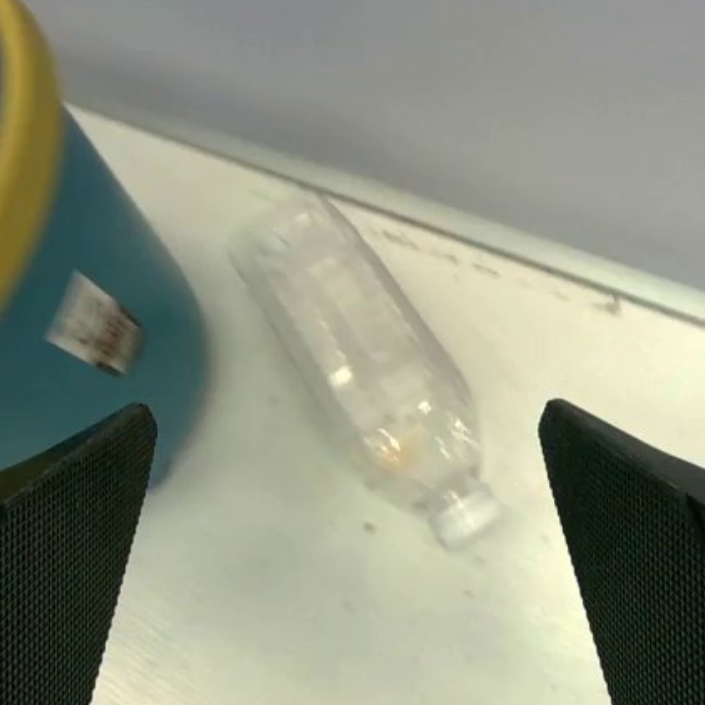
Q1. Does the width of the bottle at x=375, y=367 exceed 20 cm? Write 1 for yes and 0 for no.
A1. 0

Q2. Work out how long the bottle at x=375, y=367 is. Use a full sentence.
A2. Based on the photo, the length of the bottle at x=375, y=367 is estimated at 22.8 cm.

